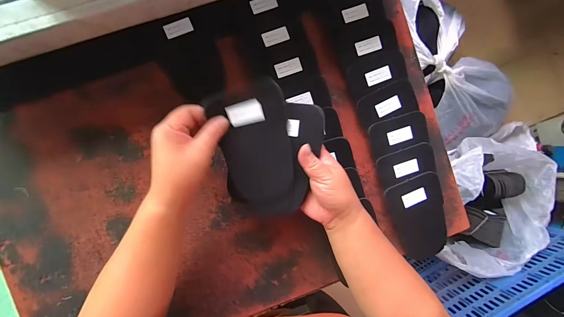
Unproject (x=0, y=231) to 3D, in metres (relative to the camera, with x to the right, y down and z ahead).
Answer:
(-0.406, 0.106, 0.412)

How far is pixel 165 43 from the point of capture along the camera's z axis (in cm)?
43.2

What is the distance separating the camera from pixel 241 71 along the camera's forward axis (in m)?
0.438

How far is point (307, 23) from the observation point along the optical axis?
1.476 ft

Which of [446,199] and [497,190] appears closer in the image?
[446,199]

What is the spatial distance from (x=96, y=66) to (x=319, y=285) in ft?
1.572

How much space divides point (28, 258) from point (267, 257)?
35.0cm

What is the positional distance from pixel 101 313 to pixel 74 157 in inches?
9.08

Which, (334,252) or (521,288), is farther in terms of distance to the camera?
(521,288)

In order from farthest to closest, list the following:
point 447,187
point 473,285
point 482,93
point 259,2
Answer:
point 482,93, point 473,285, point 447,187, point 259,2

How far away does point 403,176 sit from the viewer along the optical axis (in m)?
0.465

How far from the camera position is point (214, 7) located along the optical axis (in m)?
0.431

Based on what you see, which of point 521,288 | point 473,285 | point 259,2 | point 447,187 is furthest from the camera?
point 473,285

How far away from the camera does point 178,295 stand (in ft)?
1.428

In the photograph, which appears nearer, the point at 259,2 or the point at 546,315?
the point at 259,2

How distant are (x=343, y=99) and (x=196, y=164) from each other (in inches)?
10.13

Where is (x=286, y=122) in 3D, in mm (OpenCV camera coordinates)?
(5, -45, 358)

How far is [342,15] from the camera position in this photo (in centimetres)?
45.1

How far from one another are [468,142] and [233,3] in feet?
2.849

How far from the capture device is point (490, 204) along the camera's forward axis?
1017mm

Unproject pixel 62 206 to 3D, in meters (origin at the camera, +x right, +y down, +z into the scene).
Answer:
(-0.326, 0.071, 0.425)

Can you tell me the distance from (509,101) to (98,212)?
127.6 centimetres

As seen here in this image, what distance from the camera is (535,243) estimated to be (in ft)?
2.881
